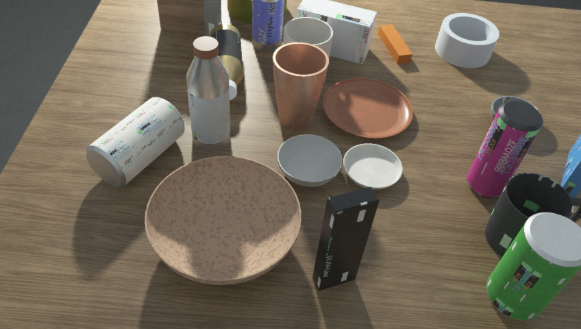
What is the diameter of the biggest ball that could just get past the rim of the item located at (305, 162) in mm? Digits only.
85

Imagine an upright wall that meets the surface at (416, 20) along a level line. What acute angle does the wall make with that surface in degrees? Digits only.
90

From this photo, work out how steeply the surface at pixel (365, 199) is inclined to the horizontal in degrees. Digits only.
1

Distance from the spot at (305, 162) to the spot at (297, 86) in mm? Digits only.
107

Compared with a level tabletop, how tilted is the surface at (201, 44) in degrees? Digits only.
0

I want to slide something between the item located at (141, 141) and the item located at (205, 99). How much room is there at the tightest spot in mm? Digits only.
9

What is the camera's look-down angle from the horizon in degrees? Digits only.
47

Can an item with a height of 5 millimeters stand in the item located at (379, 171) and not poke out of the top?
yep

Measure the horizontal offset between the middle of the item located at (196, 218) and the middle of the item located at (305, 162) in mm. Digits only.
156

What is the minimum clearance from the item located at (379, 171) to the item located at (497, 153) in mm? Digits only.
92

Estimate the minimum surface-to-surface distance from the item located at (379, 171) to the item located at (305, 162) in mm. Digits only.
7

